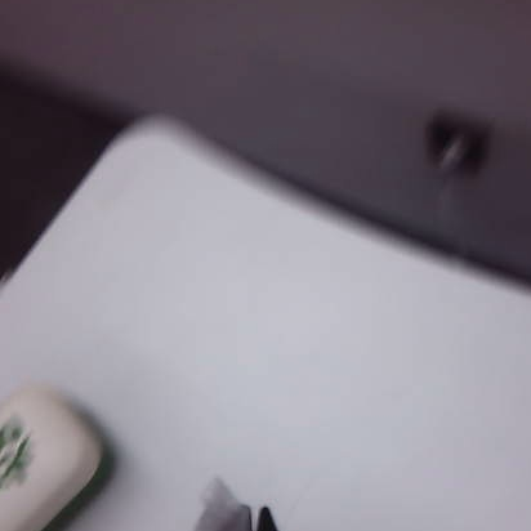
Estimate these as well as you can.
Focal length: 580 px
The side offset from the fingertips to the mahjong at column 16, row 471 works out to 19 cm to the left.
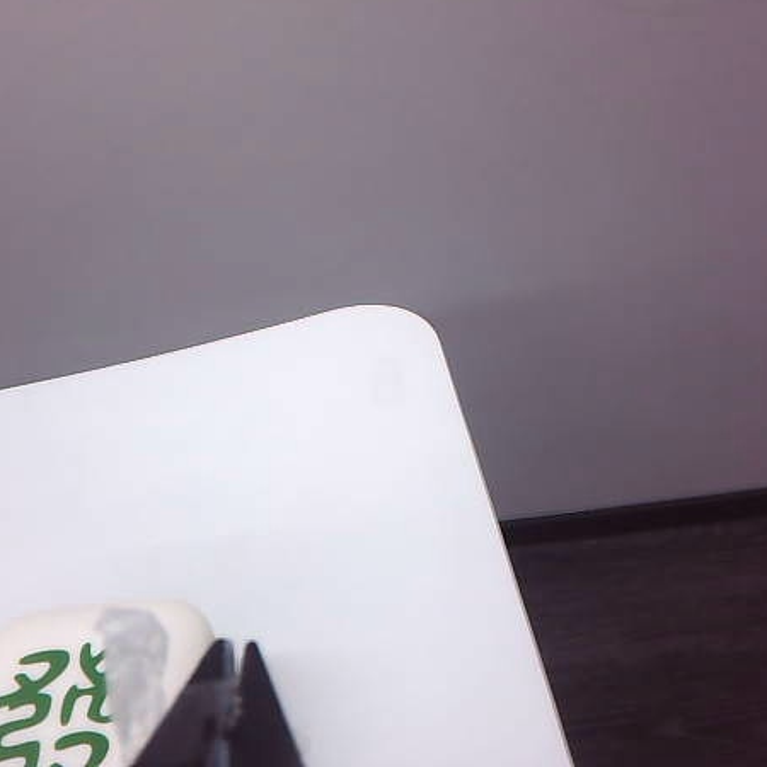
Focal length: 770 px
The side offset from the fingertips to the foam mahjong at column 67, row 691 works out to 9 cm to the left.
